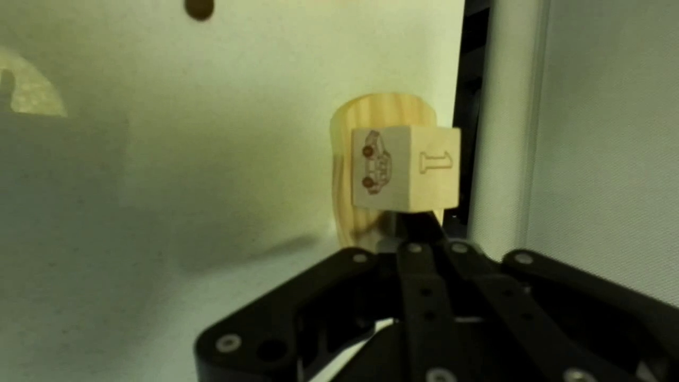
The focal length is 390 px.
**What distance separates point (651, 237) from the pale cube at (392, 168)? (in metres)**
Roughly 0.164 metres.

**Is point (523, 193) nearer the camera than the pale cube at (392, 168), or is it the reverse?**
The nearer one is the pale cube at (392, 168).

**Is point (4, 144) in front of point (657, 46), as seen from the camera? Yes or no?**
yes

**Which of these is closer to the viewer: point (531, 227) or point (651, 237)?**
Point (651, 237) sits closer.

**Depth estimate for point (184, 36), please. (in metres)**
0.120 metres or so.

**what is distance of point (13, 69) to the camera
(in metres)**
It's 0.095 metres away.

